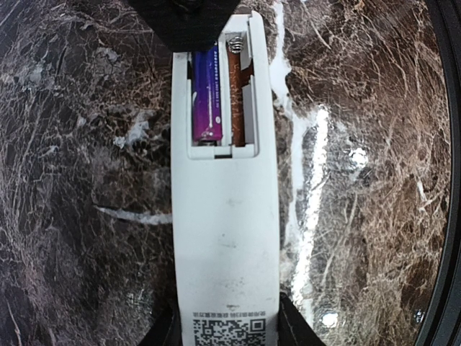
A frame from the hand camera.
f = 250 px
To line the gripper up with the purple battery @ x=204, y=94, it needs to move 0.9 cm left.
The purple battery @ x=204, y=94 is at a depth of 8.4 cm.
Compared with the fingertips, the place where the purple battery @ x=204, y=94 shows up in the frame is higher.
